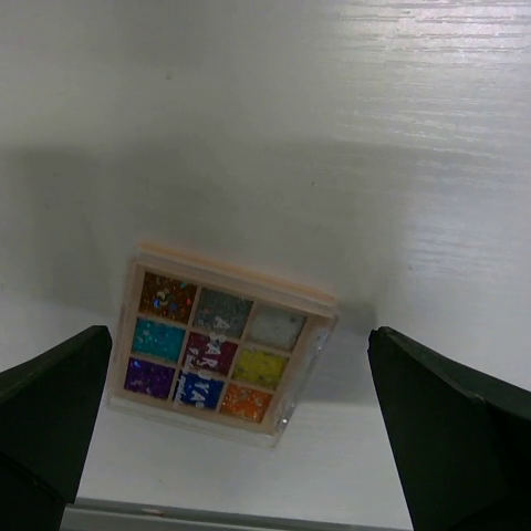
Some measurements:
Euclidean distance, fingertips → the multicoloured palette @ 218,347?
0.5 inches
